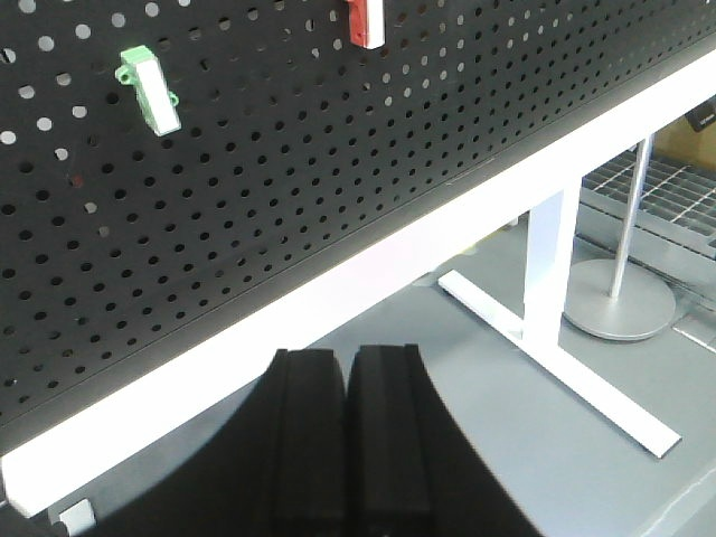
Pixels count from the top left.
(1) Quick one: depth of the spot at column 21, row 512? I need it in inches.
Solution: Roughly 12.3 inches
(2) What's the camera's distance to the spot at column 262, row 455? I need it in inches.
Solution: Roughly 3.0 inches
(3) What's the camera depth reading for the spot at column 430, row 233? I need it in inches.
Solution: Roughly 17.2 inches
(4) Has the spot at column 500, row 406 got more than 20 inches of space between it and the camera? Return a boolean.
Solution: True
